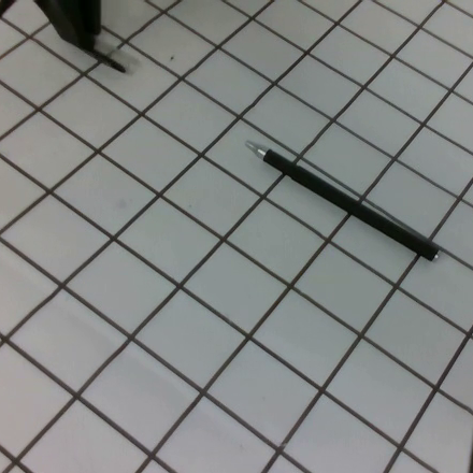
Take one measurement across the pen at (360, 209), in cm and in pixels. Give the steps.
True size: about 14.1 cm
Endpoints: (246, 142), (437, 255)
Size in pixels = sqrt((437 - 246)^2 + (255 - 142)^2) = 222 px
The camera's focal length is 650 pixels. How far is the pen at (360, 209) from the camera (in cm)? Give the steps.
Distance = focal length * true size / size in pixels = 650 * 14.1 / 222 = 41.3 cm
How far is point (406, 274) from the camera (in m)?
0.400
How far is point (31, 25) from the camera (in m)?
0.450
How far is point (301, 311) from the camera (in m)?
0.380
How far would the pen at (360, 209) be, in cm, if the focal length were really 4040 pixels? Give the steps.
Distance = focal length * true size / size in pixels = 4040 * 14.1 / 222 = 256.6 cm
